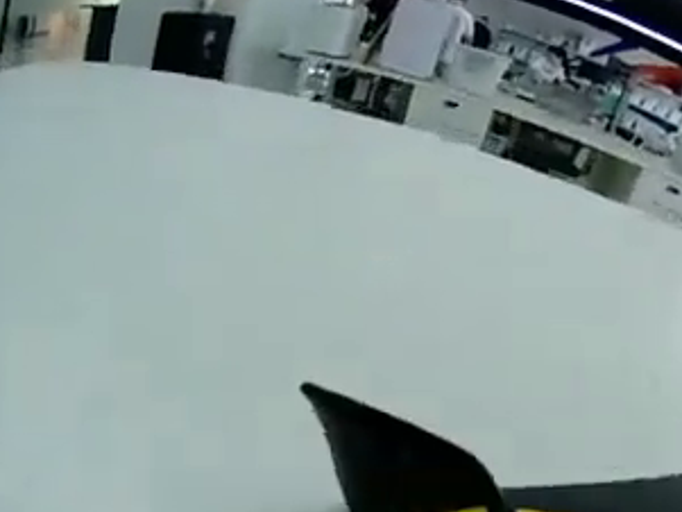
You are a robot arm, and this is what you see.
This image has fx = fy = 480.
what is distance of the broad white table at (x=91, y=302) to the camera Approx. 29.6 centimetres.
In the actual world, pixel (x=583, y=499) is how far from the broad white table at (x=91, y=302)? Approx. 32.9 centimetres.
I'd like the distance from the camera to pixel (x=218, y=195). Approx. 48.9 centimetres.
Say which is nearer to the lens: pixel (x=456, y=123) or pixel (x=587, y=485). Pixel (x=587, y=485).
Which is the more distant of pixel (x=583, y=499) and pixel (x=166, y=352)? Pixel (x=166, y=352).
